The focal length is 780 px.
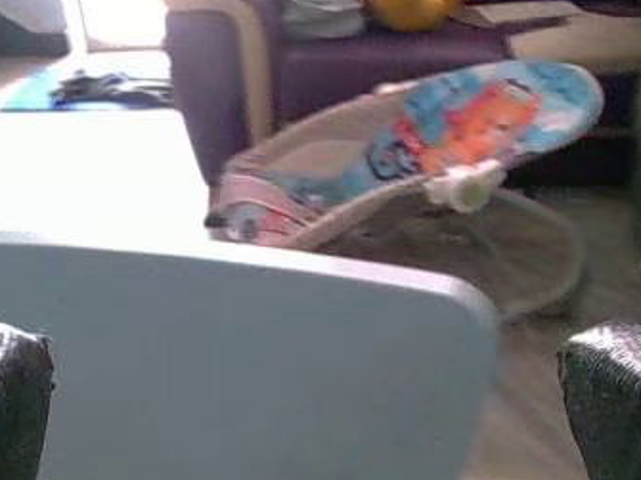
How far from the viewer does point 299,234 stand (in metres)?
1.23

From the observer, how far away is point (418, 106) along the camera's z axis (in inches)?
59.32

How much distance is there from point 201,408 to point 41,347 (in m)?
0.39

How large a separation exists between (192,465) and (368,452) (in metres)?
0.12

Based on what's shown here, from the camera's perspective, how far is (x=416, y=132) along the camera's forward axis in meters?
1.49

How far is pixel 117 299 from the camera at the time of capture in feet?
1.51

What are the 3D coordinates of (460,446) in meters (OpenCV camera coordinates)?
(0.078, 0.116, 0.440)

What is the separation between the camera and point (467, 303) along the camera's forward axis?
1.367ft

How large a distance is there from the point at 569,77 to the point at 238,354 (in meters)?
1.10

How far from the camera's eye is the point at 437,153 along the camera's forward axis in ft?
4.72

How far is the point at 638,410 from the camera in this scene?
0.284ft

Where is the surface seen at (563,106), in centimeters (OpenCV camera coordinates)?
(39.3, -21.5, 133.4)

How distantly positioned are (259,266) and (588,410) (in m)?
0.34

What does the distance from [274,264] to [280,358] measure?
55 millimetres

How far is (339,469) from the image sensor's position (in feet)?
1.52

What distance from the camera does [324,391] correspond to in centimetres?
44.7

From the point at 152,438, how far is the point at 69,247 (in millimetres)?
133

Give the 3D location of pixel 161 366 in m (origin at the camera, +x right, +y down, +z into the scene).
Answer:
(-0.097, 0.077, 0.467)
